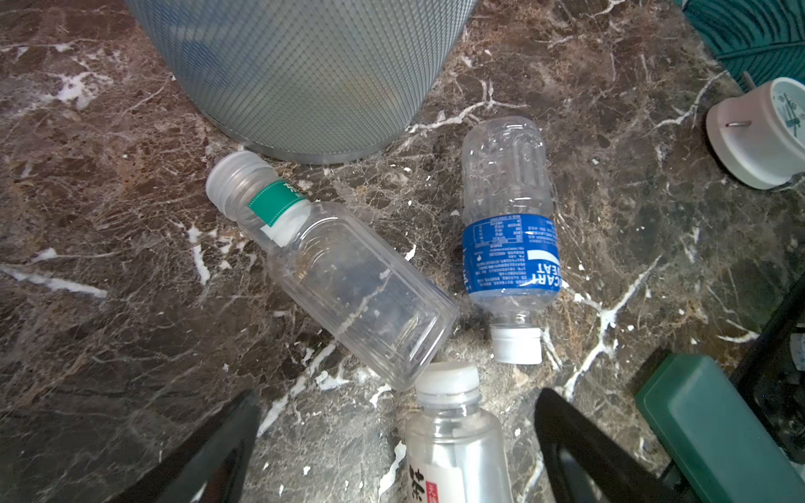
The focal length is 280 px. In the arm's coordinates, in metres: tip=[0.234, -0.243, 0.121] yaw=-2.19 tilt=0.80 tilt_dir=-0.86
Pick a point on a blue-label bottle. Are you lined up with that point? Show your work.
Blue-label bottle: pixel (510, 244)
Where the gripper would land if lowered straight down: (354, 370)
Gap right in the picture ≈ 0.089 m
Gap up in the picture ≈ 0.073 m
Picture right, in the arm's axes = (cos(yaw), sin(yaw)) = (cos(-2.19), sin(-2.19)) = (-0.580, -0.814)
Picture up, in the arm's axes = (-sin(yaw), cos(yaw)) = (0.814, -0.580)
Move = gap right × picture right + gap up × picture up = 0.089 × (-0.580, -0.814) + 0.073 × (0.814, -0.580) = (0.008, -0.115) m
Goal = tip + move = (0.234, -0.243) + (0.008, -0.115) = (0.242, -0.358) m
Distance to move = √(0.008² + (-0.115)²) = 0.115 m
Lined up (within 0.02 m)? 0.115 ≥ 0.02, so no
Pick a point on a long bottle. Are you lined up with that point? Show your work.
Long bottle: pixel (453, 435)
Where the gripper would land if lowered straight down: (354, 370)
Gap right in the picture ≈ 0.049 m
Gap up in the picture ≈ -0.027 m
Picture right, in the arm's axes = (cos(yaw), sin(yaw)) = (cos(-2.19), sin(-2.19)) = (-0.580, -0.814)
Picture up, in the arm's axes = (-sin(yaw), cos(yaw)) = (0.814, -0.580)
Move = gap right × picture right + gap up × picture up = 0.049 × (-0.580, -0.814) + (-0.027) × (0.814, -0.580) = (-0.050, -0.024) m
Goal = tip + move = (0.234, -0.243) + (-0.050, -0.024) = (0.184, -0.267) m
Distance to move = √((-0.050)² + (-0.024)²) = 0.055 m
Lined up (within 0.02 m)? 0.055 ≥ 0.02, so no
